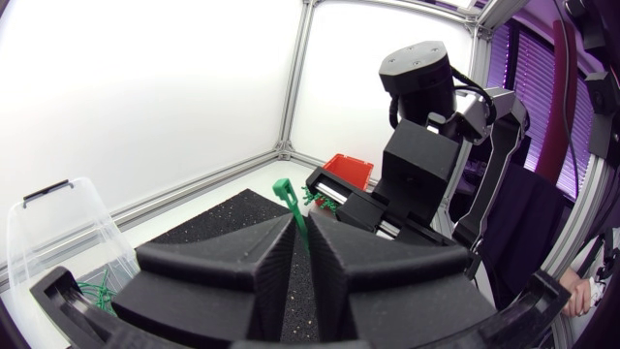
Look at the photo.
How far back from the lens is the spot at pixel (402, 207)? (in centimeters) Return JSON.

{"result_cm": 13.4}

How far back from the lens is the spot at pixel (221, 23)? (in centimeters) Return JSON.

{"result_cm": 50.0}

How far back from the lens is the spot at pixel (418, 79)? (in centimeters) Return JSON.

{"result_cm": 13.9}

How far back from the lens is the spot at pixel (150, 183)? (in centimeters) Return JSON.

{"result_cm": 47.3}

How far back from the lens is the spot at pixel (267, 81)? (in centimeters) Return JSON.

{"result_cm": 79.1}

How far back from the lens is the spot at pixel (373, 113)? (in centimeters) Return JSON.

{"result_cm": 82.5}

